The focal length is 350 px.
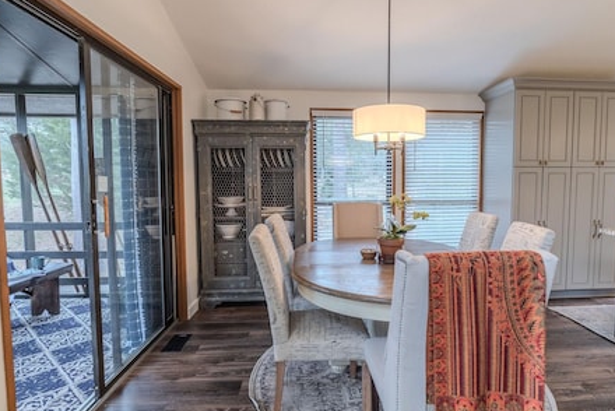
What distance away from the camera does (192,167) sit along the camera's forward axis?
11.5ft

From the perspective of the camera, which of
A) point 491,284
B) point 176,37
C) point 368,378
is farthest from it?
point 176,37

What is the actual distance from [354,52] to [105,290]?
273 centimetres

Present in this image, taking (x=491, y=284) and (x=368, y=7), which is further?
(x=368, y=7)

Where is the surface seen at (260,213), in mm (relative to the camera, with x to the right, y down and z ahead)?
(-444, 78, 3559)

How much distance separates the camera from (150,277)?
2.89 metres

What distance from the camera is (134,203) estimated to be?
8.68 feet

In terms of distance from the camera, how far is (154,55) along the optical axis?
8.85ft

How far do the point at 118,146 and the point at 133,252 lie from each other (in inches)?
29.4

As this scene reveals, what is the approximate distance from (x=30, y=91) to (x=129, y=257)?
2.12 meters

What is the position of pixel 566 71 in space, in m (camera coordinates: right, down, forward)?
(2.63, -1.35, 3.33)

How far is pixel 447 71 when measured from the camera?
11.3 ft

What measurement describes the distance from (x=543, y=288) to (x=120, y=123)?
2.56m

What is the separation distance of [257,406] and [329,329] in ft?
2.02

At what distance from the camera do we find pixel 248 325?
10.3 ft

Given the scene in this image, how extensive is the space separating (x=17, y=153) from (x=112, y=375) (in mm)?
2145

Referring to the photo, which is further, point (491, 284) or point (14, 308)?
point (14, 308)

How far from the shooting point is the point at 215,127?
3.46 metres

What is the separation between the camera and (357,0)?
264 cm

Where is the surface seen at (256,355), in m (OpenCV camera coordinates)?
(-0.35, 1.08, 2.57)

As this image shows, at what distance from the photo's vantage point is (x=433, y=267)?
1054 millimetres

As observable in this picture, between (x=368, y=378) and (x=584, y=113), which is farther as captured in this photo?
(x=584, y=113)

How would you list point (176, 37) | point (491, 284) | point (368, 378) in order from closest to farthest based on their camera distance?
point (491, 284) < point (368, 378) < point (176, 37)
